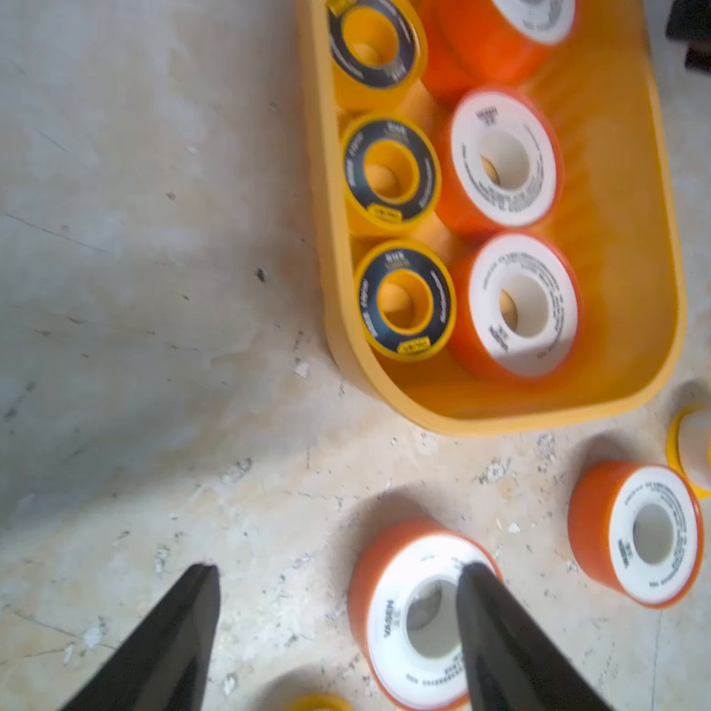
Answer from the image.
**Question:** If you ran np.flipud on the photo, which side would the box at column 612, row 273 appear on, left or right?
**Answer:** Right

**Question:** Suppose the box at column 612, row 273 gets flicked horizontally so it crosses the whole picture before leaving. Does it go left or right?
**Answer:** Left

